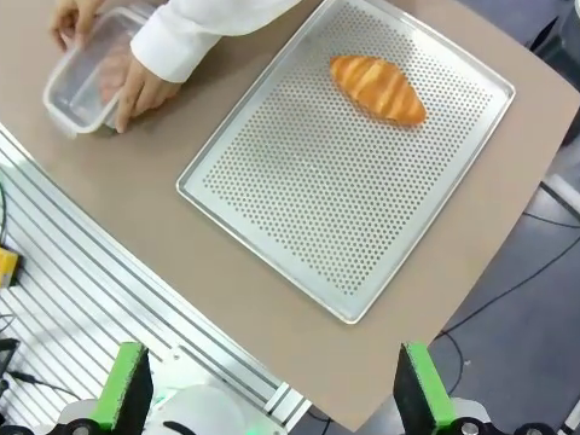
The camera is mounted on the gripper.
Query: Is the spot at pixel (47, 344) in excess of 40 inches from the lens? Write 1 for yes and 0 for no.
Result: 0
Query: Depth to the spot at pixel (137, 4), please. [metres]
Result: 0.649
